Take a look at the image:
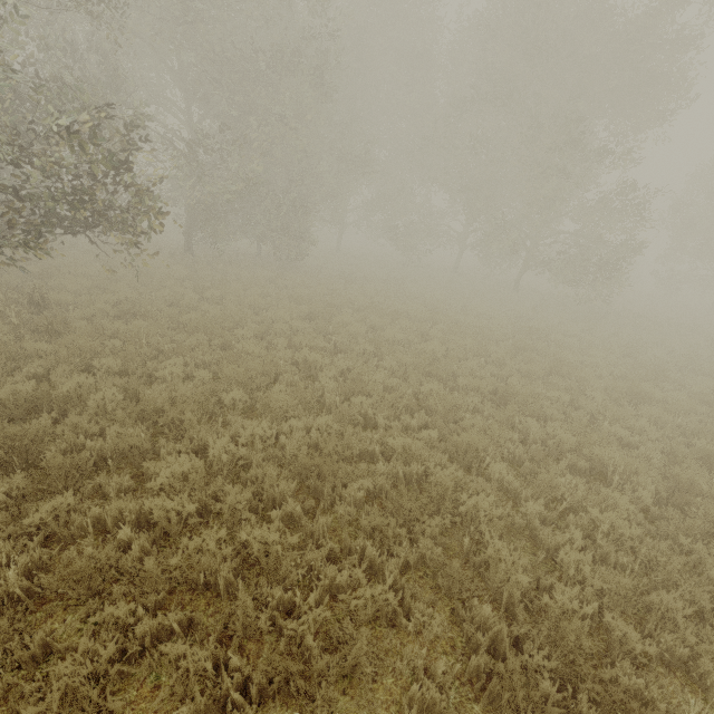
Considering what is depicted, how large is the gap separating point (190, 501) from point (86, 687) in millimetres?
2001

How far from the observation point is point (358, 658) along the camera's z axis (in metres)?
3.19

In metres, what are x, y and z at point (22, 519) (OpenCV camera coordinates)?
(-3.73, 1.81, 3.99)

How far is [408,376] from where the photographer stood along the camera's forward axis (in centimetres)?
845

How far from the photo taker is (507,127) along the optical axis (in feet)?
57.9

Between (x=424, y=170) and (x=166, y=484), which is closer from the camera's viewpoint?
(x=166, y=484)

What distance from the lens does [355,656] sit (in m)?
3.22

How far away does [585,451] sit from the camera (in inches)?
251

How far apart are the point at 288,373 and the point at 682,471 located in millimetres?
7837

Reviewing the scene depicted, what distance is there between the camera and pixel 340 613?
377 centimetres

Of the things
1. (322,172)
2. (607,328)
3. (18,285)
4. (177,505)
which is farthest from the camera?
(322,172)

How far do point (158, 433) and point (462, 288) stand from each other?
20447 millimetres

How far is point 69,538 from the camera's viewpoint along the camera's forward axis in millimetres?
4086

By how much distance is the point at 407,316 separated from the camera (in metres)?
14.7

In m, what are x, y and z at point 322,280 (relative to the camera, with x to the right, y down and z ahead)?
(-1.71, -3.84, 17.94)

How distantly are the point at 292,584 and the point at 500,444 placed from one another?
15.3 feet

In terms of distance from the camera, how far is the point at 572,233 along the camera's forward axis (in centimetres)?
1961

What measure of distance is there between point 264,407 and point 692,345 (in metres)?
17.7

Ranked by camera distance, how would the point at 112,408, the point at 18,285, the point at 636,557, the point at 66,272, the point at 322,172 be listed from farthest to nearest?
the point at 322,172
the point at 66,272
the point at 18,285
the point at 112,408
the point at 636,557

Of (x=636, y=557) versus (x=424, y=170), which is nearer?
(x=636, y=557)

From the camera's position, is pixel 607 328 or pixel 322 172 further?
pixel 322 172

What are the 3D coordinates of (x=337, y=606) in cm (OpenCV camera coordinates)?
(-21, 267, 383)

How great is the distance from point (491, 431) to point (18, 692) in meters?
7.08
